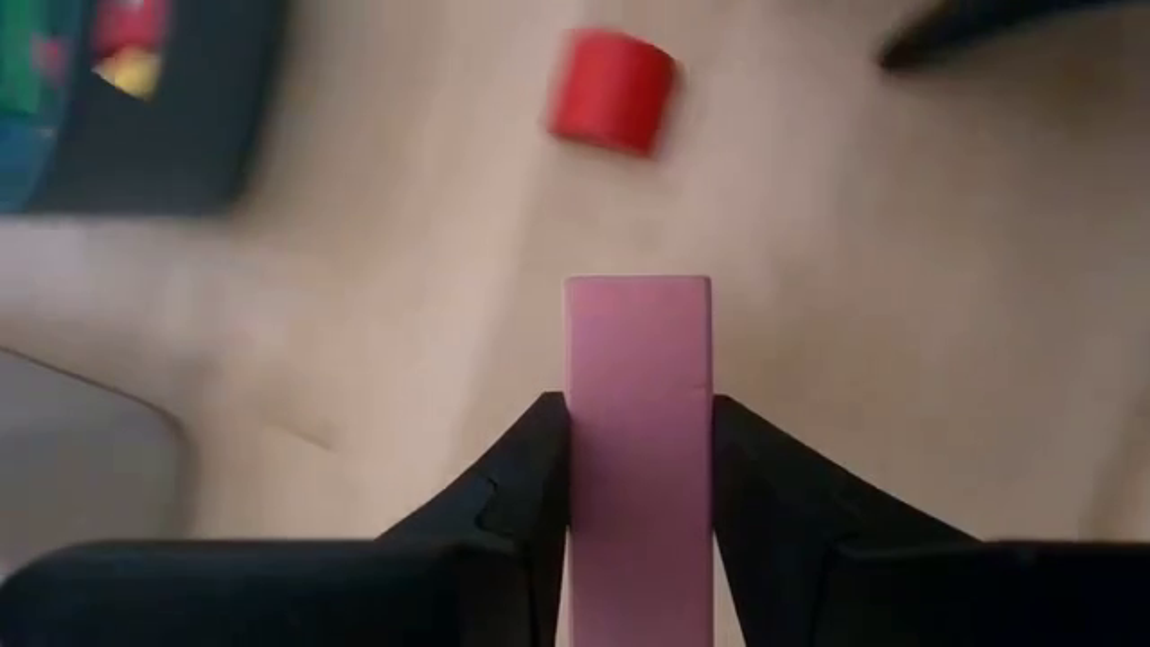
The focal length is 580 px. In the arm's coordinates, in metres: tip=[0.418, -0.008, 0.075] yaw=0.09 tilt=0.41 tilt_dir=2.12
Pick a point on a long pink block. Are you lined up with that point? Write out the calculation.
Long pink block: at (640, 432)
Spot straight below the gripper: (633, 431)
Error right in the image ≈ 0.003 m
Error up in the image ≈ 0.003 m
Image right, in the arm's axes = (cos(yaw), sin(yaw)) = (cos(0.09), sin(0.09)) = (0.996, 0.090)
Image up, in the arm's axes = (-sin(yaw), cos(yaw)) = (-0.090, 0.996)
Move = error right × image right + error up × image up = 0.003 × (0.996, 0.090) + 0.003 × (-0.090, 0.996) = (0.003, 0.003) m
New position = tip + move = (0.418, -0.008) + (0.003, 0.003) = (0.421, -0.005) m
Length of the move = √(0.003² + 0.003²) = 0.004 m
Lined up (within 0.02 m)? 0.004 < 0.02, so yes
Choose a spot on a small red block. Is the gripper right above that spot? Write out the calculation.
Small red block: at (611, 90)
Spot straight below the gripper: (633, 431)
Error right in the image ≈ -0.011 m
Error up in the image ≈ 0.089 m
Image right, in the arm's axes = (cos(yaw), sin(yaw)) = (cos(0.09), sin(0.09)) = (0.996, 0.090)
Image up, in the arm's axes = (-sin(yaw), cos(yaw)) = (-0.090, 0.996)
Move = error right × image right + error up × image up = -0.011 × (0.996, 0.090) + 0.089 × (-0.090, 0.996) = (-0.019, 0.088) m
New position = tip + move = (0.418, -0.008) + (-0.019, 0.088) = (0.399, 0.080) m
Length of the move = √((-0.019)² + 0.088²) = 0.090 m
Lined up (within 0.02 m)? 0.090 ≥ 0.02, so no
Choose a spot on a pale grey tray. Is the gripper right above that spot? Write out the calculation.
Pale grey tray: at (74, 469)
Spot straight below the gripper: (633, 431)
Error right in the image ≈ -0.189 m
Error up in the image ≈ -0.025 m
Image right, in the arm's axes = (cos(yaw), sin(yaw)) = (cos(0.09), sin(0.09)) = (0.996, 0.090)
Image up, in the arm's axes = (-sin(yaw), cos(yaw)) = (-0.090, 0.996)
Move = error right × image right + error up × image up = -0.189 × (0.996, 0.090) + (-0.025) × (-0.090, 0.996) = (-0.186, -0.042) m
New position = tip + move = (0.418, -0.008) + (-0.186, -0.042) = (0.232, -0.050) m
Length of the move = √((-0.186)² + (-0.042)²) = 0.191 m
Lined up (within 0.02 m)? 0.191 ≥ 0.02, so no
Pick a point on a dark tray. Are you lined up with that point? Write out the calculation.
Dark tray: at (162, 146)
Spot straight below the gripper: (633, 431)
Error right in the image ≈ -0.153 m
Error up in the image ≈ 0.079 m
Image right, in the arm's axes = (cos(yaw), sin(yaw)) = (cos(0.09), sin(0.09)) = (0.996, 0.090)
Image up, in the arm's axes = (-sin(yaw), cos(yaw)) = (-0.090, 0.996)
Move = error right × image right + error up × image up = -0.153 × (0.996, 0.090) + 0.079 × (-0.090, 0.996) = (-0.159, 0.065) m
New position = tip + move = (0.418, -0.008) + (-0.159, 0.065) = (0.259, 0.057) m
Length of the move = √((-0.159)² + 0.065²) = 0.172 m
Lined up (within 0.02 m)? 0.172 ≥ 0.02, so no
